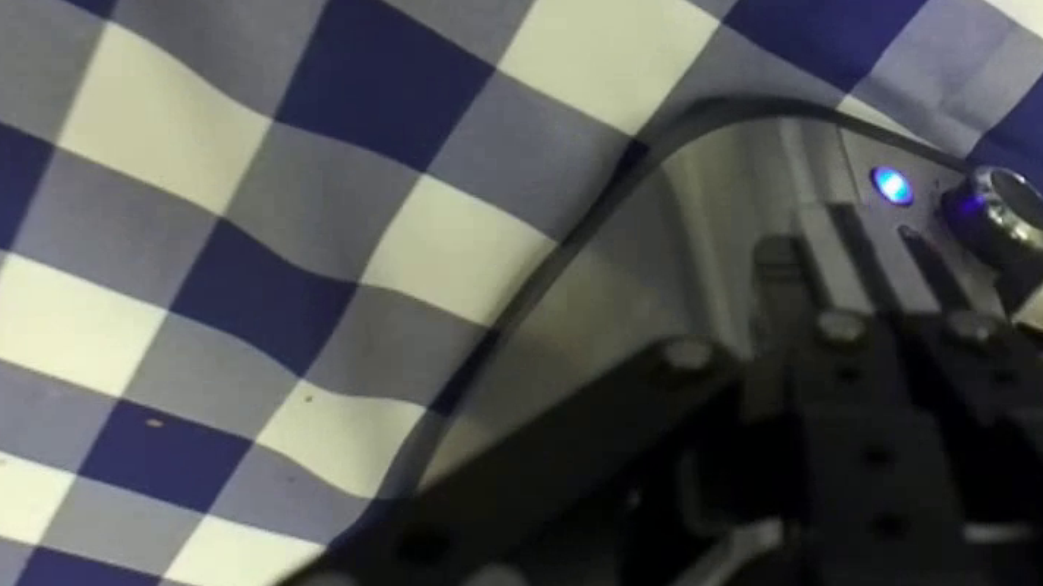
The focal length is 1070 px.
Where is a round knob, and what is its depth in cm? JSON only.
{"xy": [998, 214], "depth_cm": 25.0}
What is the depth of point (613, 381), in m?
0.116
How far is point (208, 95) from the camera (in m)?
0.266
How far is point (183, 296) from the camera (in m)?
0.303
